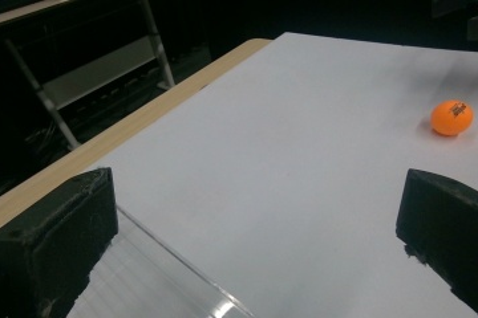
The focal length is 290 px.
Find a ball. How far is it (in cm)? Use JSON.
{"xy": [452, 117], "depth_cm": 32.0}
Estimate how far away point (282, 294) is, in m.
0.239
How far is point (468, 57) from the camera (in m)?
0.467
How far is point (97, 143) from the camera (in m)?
0.483
